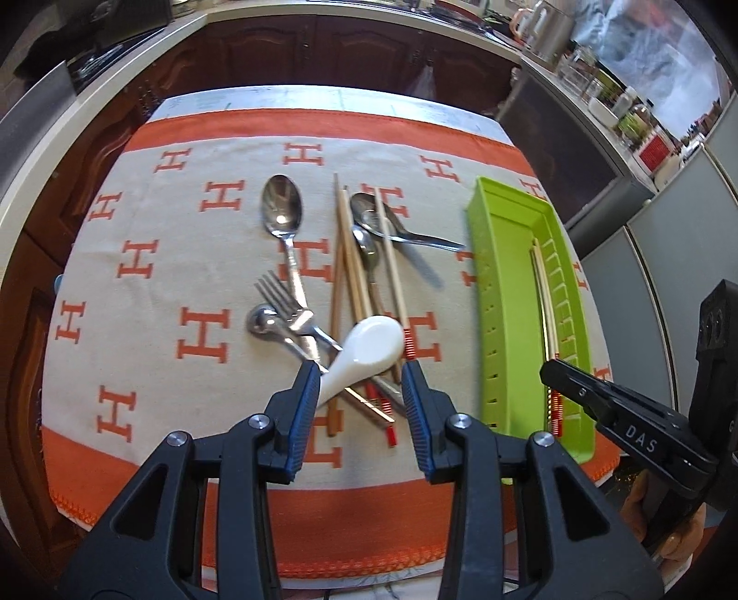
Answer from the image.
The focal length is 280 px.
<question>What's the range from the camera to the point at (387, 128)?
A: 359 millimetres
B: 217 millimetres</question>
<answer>A</answer>
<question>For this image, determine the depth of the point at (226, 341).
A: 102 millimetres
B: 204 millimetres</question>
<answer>B</answer>
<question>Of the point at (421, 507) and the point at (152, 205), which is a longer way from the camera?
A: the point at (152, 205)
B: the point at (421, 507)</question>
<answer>A</answer>
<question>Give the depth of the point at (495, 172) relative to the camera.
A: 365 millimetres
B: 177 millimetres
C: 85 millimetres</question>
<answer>A</answer>
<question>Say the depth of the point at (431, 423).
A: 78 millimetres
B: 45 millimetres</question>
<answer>A</answer>
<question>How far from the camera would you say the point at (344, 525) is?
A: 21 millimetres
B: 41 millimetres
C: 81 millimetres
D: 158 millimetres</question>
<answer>D</answer>
